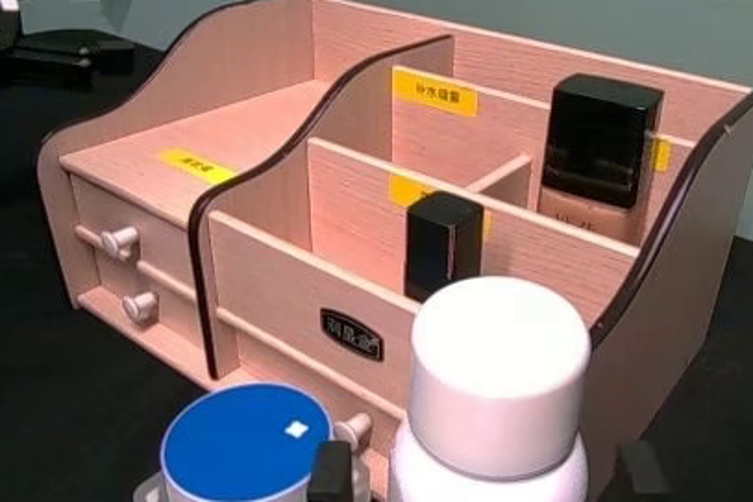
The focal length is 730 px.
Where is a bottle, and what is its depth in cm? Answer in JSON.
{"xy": [487, 467], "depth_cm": 12.8}
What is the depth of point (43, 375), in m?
0.33
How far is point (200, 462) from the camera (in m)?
0.22
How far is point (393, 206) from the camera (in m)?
0.31
